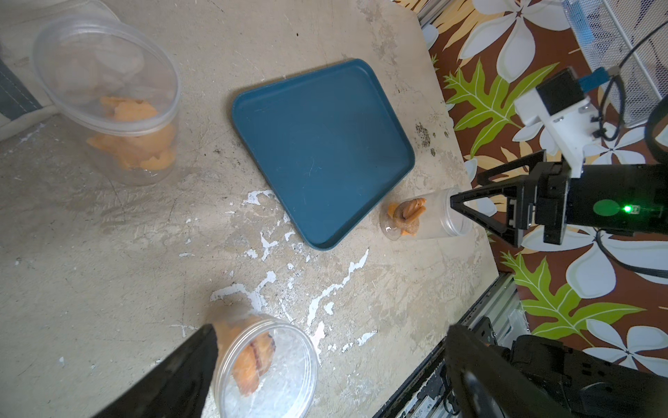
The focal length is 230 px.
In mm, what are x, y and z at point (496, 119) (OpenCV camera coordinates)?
(431, -214, 612)

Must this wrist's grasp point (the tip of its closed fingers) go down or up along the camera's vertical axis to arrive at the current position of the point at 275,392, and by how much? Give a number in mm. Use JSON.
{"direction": "down", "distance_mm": 58}

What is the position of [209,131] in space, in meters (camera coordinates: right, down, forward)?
(-0.143, -0.082, 0.272)

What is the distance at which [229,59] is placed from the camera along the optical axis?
0.30m

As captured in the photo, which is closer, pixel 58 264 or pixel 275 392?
pixel 275 392

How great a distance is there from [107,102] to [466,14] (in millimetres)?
810

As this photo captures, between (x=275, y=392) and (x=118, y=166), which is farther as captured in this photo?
(x=118, y=166)

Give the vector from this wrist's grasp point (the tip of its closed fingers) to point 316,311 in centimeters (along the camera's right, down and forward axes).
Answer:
(-2.1, 7.6, 20.8)

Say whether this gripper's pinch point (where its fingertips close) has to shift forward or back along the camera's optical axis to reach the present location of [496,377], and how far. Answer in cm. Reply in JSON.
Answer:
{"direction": "back", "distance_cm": 2.7}

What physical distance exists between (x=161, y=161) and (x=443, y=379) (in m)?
0.52

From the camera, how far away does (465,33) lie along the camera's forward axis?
631 millimetres

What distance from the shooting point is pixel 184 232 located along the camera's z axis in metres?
0.24

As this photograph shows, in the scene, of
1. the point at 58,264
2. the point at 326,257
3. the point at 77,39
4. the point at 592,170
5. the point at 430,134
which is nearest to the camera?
the point at 77,39

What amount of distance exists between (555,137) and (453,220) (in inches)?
5.30

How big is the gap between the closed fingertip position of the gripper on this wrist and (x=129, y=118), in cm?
16.1

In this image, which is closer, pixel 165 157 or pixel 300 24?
pixel 165 157

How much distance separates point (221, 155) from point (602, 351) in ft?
2.86

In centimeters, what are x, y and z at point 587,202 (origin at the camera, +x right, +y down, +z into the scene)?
(23.7, -0.4, 21.7)

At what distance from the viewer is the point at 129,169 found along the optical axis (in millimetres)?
205

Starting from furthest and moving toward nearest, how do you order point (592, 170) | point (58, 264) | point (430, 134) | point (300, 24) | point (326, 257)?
point (430, 134) > point (300, 24) > point (326, 257) > point (592, 170) > point (58, 264)

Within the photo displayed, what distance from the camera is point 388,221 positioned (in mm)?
411

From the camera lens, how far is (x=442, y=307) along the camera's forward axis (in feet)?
1.48

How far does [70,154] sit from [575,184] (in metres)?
0.46

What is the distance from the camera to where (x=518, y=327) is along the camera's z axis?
1.980ft

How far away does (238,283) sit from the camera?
0.26 m

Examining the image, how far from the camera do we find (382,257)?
0.39 m

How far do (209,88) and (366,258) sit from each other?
0.30 m
